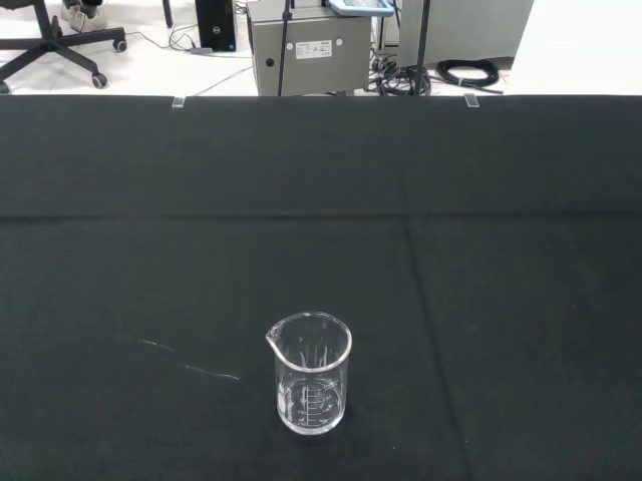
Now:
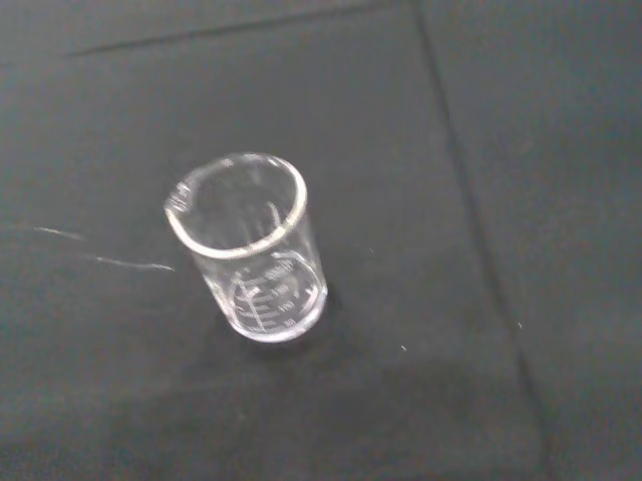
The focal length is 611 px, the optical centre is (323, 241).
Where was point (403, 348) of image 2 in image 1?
[394, 448]
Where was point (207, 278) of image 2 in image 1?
[280, 384]
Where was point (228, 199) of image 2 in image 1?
[299, 337]
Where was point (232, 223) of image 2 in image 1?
[298, 353]
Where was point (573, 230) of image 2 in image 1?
[501, 387]
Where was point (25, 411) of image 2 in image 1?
[137, 463]
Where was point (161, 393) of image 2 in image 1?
[233, 460]
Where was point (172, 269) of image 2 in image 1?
[238, 378]
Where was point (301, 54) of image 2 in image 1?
[328, 243]
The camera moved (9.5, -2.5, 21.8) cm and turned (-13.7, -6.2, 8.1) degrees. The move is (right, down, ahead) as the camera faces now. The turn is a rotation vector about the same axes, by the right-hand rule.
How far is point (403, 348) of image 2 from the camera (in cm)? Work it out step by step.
Same point in image 1: (394, 448)
Lens distortion: small
Corrected for the turn = (394, 448) rotated by (13.7, 6.2, -8.1) degrees = (475, 281)
Shift in x = 475 - 403 = 72 px
Pixels from centre = 475 - 323 = 152 px
Depth = (focal length × move right - pixels from centre × move ahead) / shift = (611 × 9.5 - 152 × 21.8) / 72 = (5804.5 - 3313.6) / 72 = 2490.9 / 72 = 34.6 cm
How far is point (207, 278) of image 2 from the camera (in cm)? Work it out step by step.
Same point in image 1: (280, 384)
Lens distortion: small
Corrected for the turn = (280, 384) rotated by (13.7, 6.2, -8.1) degrees = (356, 236)
Shift in x = 356 - 207 = 149 px
Pixels from centre = 356 - 323 = 33 px
Depth = (focal length × move right - pixels from centre × move ahead) / shift = (611 × 9.5 - 33 × 21.8) / 149 = (5804.5 - 719.4) / 149 = 5085.1 / 149 = 34.1 cm
